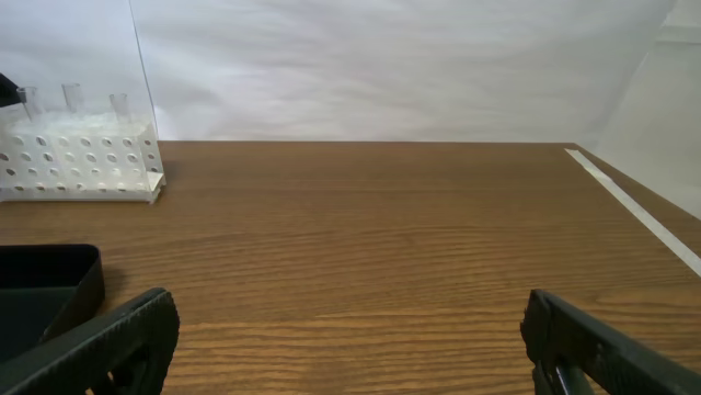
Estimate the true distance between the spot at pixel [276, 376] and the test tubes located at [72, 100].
Looks like 53.5 cm.
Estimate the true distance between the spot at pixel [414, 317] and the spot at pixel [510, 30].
Looks like 49.8 cm.
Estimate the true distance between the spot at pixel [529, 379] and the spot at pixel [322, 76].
Looks like 48.5 cm.
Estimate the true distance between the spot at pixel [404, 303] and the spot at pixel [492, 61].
Looks like 46.2 cm.
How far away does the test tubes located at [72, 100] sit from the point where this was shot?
Approximately 53.4 cm.
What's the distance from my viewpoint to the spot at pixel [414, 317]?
The depth is 31.7 cm.
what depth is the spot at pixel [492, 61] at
Roughly 59.7 cm.
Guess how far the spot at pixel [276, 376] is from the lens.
It's 26.1 cm away.
